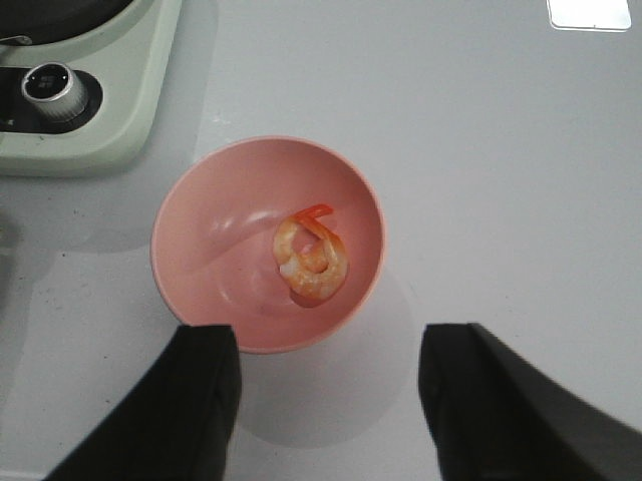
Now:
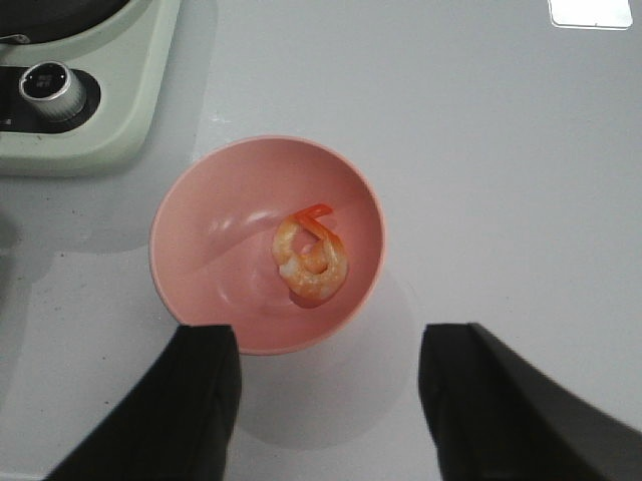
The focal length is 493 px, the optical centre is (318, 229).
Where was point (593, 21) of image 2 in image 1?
[592, 22]
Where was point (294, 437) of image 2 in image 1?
[294, 436]
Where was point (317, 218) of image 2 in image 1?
[317, 218]
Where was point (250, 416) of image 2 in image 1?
[250, 415]
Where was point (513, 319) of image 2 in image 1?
[512, 318]
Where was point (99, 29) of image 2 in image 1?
[101, 30]
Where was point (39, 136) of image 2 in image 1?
[41, 137]
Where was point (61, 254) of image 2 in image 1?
[63, 253]
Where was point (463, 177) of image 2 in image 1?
[463, 178]
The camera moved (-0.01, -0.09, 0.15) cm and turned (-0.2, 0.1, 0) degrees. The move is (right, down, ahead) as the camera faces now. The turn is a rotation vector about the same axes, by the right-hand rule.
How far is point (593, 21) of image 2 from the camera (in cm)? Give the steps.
In image 1: (592, 22)
Lens distortion: small
Corrected for the turn = (592, 22) rotated by (0.2, -0.1, 0) degrees = (591, 20)
Parallax in x = 591 − 593 = -2 px, too small to triangulate
Depth ≈ 42.2 cm
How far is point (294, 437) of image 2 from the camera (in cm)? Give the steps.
In image 1: (294, 436)
Lens distortion: small
Corrected for the turn = (294, 436) rotated by (0.2, -0.1, 0) degrees = (293, 434)
Parallax in y = 434 − 437 = -3 px, too small to triangulate
Depth ≈ 29.5 cm
